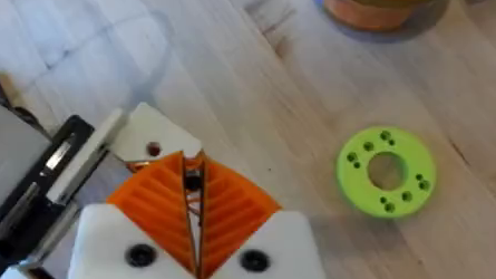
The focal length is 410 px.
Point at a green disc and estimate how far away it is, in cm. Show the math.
Pixel: (395, 203)
Opposite edges: (337, 171), (435, 171)
Size in pixels = 435 - 337 = 98 px
Physical size ≈ 8.9 cm
Distance = focal length * physical size / size in pixels = 410 * 8.9 / 98 = 37.2 cm
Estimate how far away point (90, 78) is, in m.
0.465
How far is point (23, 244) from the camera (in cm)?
25.2
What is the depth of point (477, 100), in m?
0.406
